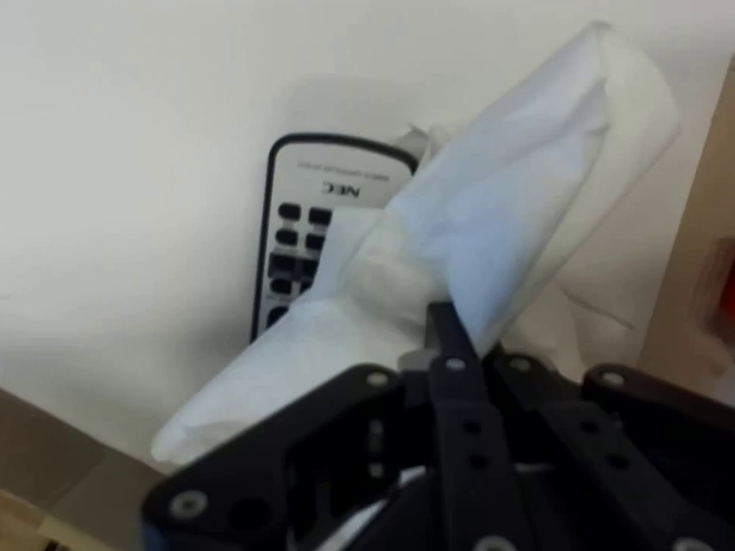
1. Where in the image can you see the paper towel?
492,223
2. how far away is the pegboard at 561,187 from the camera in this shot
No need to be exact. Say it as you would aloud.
not in this picture
